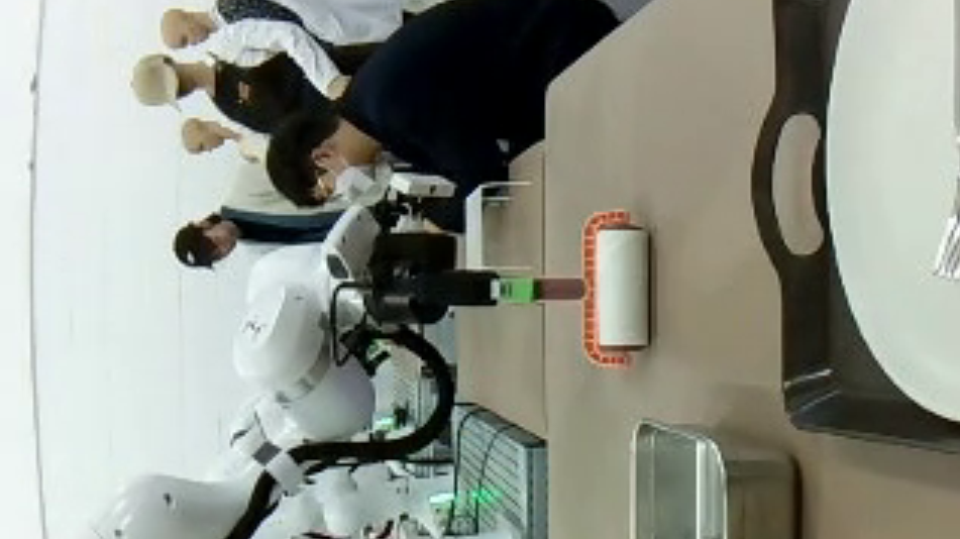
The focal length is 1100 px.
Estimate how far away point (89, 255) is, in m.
3.988
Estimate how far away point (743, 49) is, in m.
0.760
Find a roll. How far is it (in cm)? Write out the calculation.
Position in the image: (622, 249)
Endpoints: (622, 228), (622, 346)
Apparent size = 346 - 228 = 118 px
True size ~ 10.2 cm
Depth = focal length * true size / apparent size = 1100 * 10.2 / 118 = 95.1 cm
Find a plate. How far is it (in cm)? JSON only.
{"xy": [940, 334], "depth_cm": 50.8}
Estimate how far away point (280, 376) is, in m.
1.084
